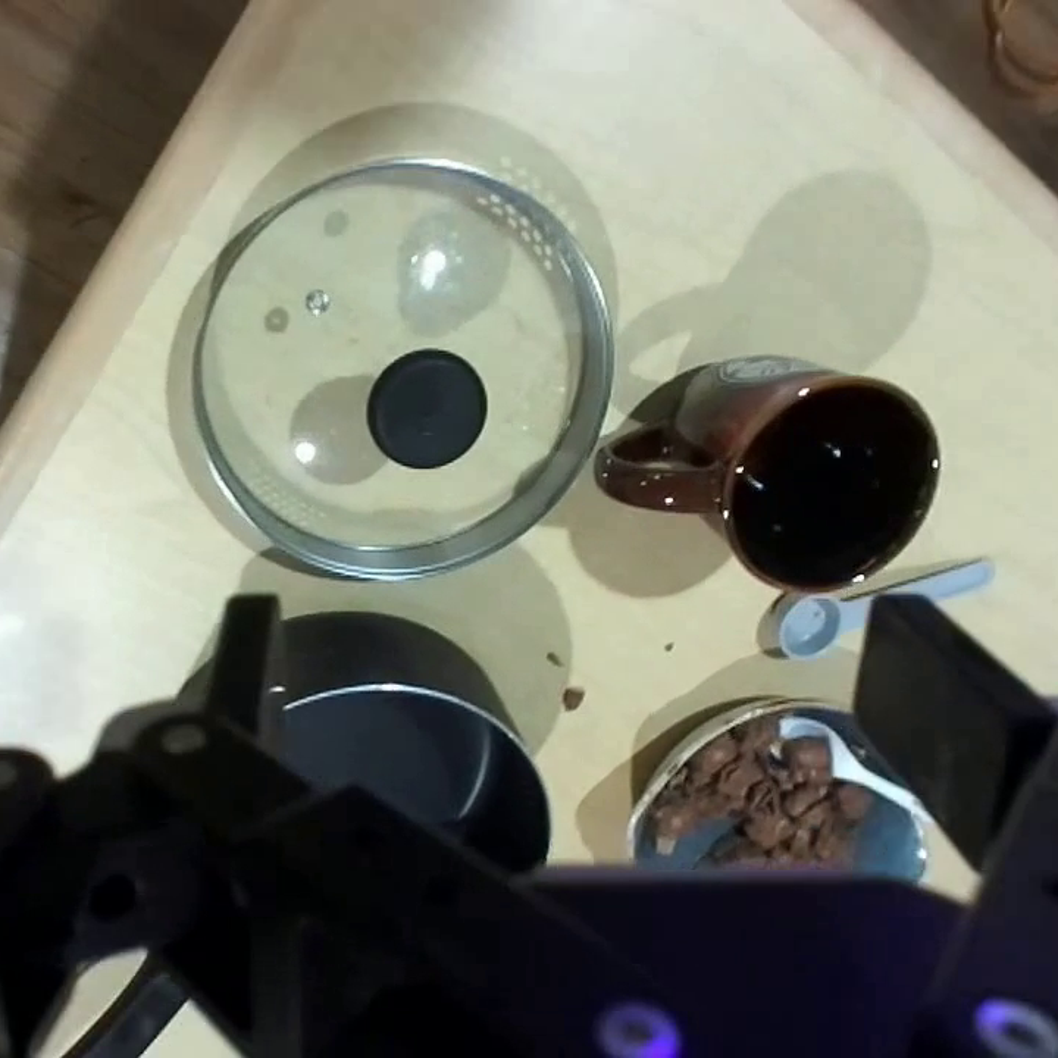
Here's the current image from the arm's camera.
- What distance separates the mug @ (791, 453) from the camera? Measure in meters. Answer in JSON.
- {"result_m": 0.531}
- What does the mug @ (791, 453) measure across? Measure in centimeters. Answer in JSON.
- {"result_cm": 8.7}
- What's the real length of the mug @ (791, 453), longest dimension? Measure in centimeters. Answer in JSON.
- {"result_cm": 12.6}
